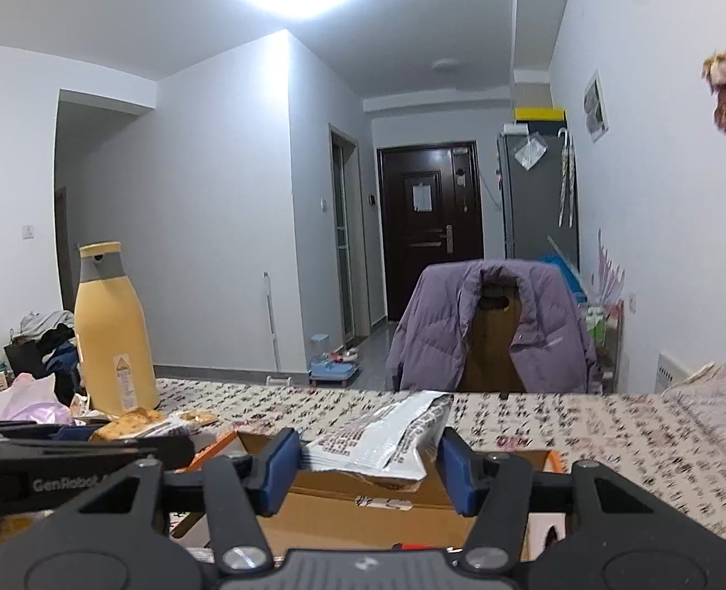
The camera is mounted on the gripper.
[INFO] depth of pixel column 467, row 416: 57 centimeters
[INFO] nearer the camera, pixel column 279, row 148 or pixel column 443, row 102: pixel column 279, row 148
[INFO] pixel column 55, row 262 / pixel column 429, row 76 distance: 375 centimeters
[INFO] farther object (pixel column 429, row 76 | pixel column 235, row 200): pixel column 429, row 76
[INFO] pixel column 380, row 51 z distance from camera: 323 centimeters
